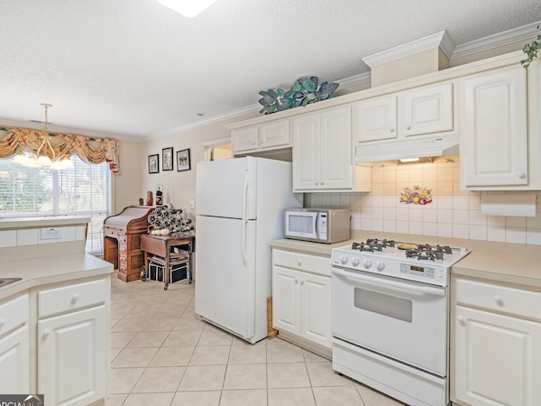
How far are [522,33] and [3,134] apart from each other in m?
6.18

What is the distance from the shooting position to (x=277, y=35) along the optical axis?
2.10m

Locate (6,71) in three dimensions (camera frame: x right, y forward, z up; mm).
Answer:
(-2418, 2687, 1205)

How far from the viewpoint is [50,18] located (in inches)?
74.2

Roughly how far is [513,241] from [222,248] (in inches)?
88.7

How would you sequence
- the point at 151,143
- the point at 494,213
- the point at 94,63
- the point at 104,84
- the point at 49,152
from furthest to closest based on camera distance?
the point at 151,143
the point at 49,152
the point at 104,84
the point at 94,63
the point at 494,213

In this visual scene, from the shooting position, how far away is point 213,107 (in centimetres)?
386

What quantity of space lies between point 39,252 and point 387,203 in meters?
2.66

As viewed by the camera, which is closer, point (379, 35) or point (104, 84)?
point (379, 35)

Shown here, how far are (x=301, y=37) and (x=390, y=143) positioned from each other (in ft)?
3.32

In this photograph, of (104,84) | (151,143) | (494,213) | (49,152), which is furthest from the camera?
(151,143)

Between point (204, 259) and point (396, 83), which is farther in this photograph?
point (204, 259)

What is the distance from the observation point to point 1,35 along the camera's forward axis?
2.08 meters

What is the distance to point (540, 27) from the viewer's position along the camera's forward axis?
1.94 meters

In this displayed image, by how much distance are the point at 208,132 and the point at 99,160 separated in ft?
7.59

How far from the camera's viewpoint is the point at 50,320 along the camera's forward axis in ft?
4.99

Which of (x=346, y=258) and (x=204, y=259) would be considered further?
(x=204, y=259)

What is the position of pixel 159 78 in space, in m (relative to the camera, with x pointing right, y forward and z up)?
(-1.08, 2.87, 1.22)

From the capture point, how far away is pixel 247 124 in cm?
326

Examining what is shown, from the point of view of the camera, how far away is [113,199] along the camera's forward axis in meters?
5.55

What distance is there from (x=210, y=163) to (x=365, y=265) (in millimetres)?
1723

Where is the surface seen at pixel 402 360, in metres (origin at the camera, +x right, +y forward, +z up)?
(0.83, 1.89, -0.99)

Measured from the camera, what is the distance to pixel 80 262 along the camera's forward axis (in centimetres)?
183
